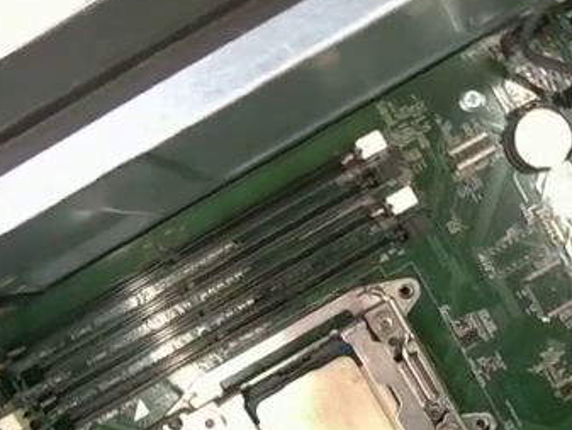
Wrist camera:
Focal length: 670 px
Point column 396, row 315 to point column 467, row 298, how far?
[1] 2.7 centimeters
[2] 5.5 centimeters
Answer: 1
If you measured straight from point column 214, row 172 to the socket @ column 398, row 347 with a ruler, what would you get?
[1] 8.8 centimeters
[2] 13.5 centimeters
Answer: 1
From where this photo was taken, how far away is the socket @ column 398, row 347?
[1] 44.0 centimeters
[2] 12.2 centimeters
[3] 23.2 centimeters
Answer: 3
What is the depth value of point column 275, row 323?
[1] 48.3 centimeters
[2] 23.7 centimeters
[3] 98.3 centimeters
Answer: 2
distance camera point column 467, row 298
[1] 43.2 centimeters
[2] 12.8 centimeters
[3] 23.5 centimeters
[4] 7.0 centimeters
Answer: 3
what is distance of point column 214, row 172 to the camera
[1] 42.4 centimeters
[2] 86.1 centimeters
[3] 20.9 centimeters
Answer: 3
